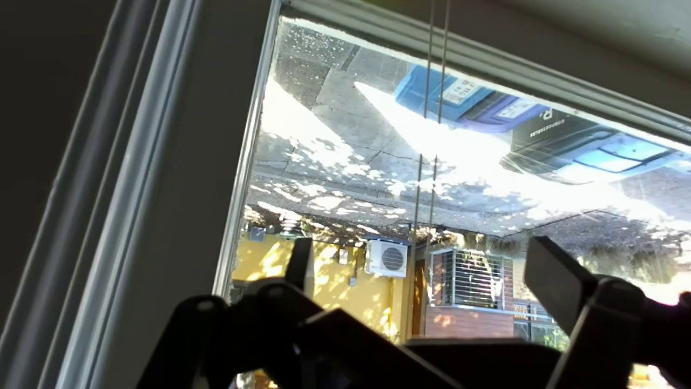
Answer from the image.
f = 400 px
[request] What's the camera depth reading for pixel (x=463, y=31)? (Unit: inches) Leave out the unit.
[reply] 11.9
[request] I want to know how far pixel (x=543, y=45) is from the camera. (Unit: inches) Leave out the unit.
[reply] 12.9
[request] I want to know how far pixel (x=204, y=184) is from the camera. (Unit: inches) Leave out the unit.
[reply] 8.6
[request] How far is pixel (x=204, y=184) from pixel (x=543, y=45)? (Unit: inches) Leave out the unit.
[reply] 11.4
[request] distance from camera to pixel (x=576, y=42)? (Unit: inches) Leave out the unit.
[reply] 13.5
